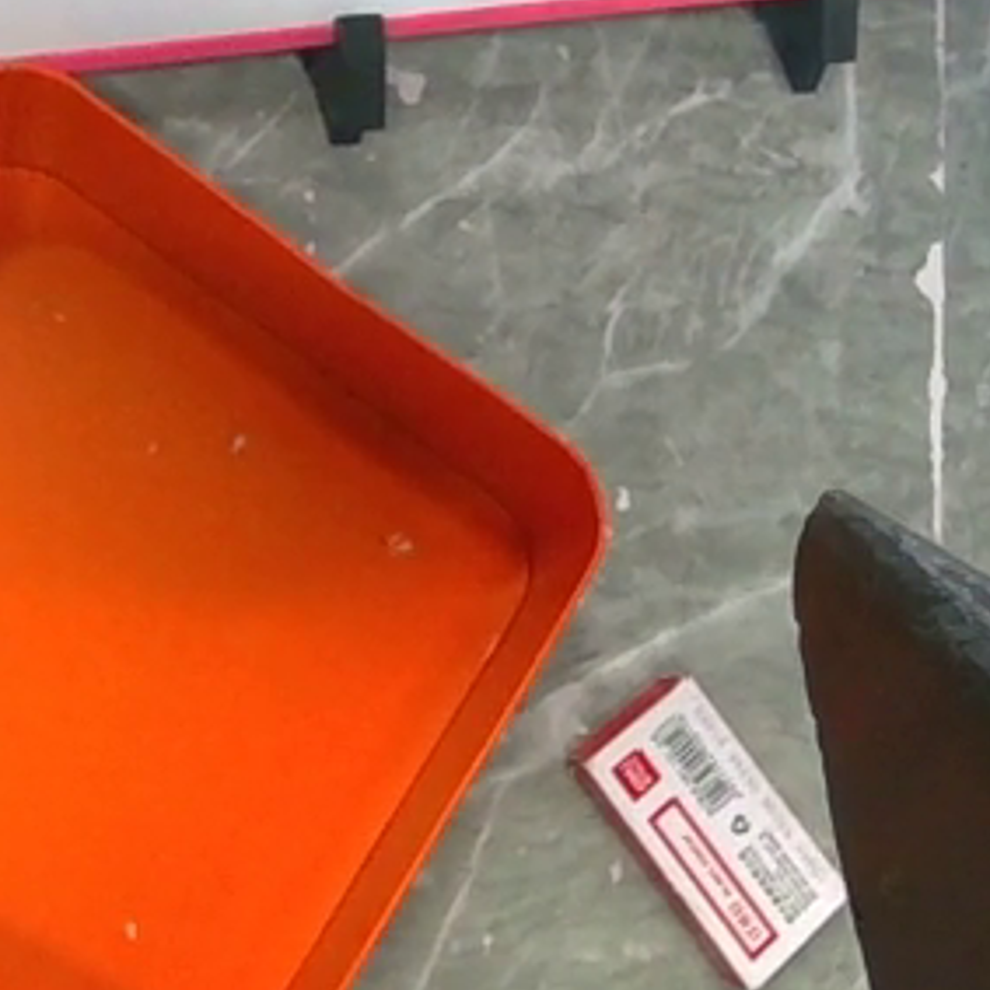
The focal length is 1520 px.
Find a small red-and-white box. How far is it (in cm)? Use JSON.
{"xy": [666, 767], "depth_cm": 38.1}
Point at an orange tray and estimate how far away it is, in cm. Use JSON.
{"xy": [295, 529], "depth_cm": 38.8}
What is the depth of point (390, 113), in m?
0.439
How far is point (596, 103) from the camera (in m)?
0.462
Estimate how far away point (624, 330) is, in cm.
43.9
